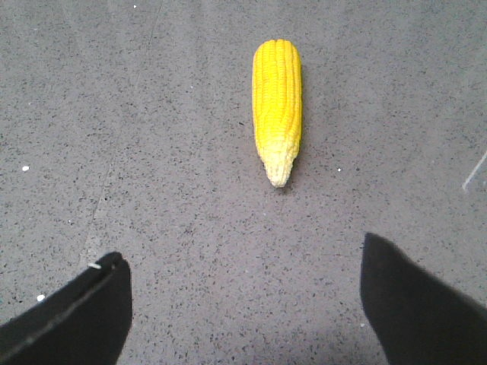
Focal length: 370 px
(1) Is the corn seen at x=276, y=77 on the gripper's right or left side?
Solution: Right
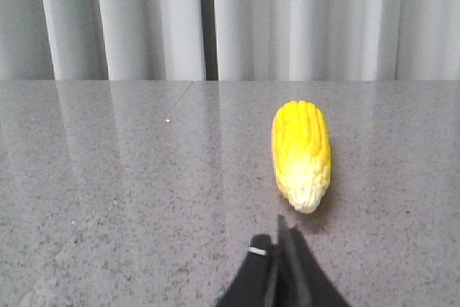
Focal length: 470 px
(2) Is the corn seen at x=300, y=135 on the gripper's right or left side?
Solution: Right
